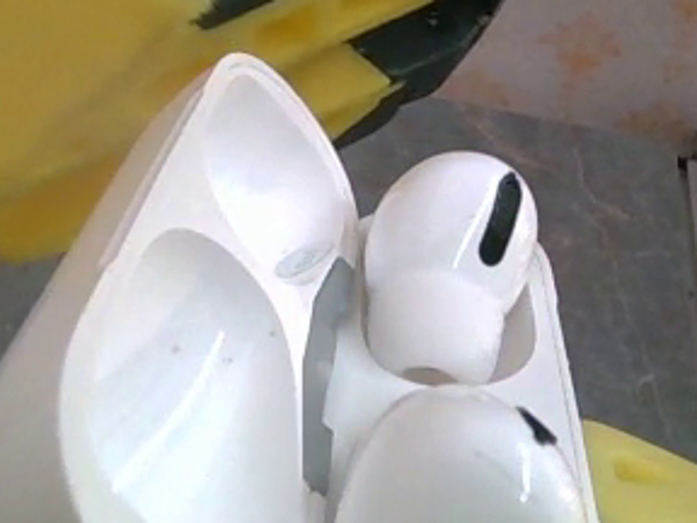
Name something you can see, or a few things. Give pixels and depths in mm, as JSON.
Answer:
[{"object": "white charging case", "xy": [262, 403], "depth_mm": 63}]

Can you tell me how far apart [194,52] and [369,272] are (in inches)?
1.16

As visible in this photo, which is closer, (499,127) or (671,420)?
(671,420)

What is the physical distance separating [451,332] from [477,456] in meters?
0.018

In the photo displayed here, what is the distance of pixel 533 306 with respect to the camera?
0.263 ft

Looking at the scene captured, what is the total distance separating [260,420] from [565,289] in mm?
509

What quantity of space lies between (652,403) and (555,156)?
20.7 centimetres

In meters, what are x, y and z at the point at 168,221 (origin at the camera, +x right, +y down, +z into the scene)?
(-0.012, -0.003, 0.065)

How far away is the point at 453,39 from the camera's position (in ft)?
0.487

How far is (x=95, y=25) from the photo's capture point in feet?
0.287

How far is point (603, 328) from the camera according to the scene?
53.4cm

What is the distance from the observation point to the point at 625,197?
0.621 meters

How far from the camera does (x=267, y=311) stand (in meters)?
0.069

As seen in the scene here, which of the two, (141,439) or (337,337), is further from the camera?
(337,337)

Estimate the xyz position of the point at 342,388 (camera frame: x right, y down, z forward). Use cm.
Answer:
(0.0, 0.9, 7.1)

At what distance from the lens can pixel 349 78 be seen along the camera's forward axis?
141 millimetres

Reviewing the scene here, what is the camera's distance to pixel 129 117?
9.8cm

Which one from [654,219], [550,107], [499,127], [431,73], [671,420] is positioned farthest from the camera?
[550,107]
